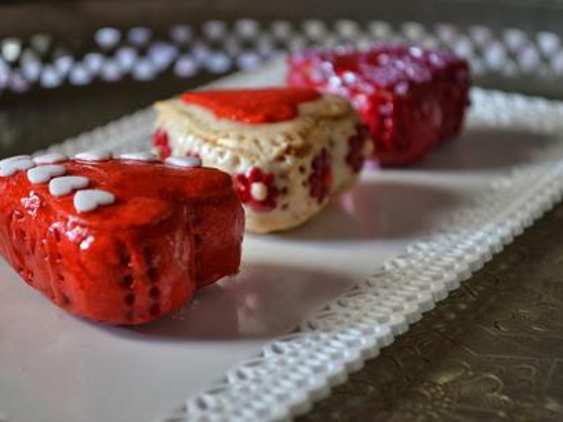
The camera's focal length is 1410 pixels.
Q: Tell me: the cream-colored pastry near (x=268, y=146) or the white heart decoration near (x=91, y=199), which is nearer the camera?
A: the white heart decoration
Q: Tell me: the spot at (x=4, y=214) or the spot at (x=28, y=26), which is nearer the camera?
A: the spot at (x=4, y=214)
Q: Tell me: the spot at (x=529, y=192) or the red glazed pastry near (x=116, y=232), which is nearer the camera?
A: the red glazed pastry near (x=116, y=232)
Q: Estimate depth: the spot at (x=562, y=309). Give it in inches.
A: 11.9 inches
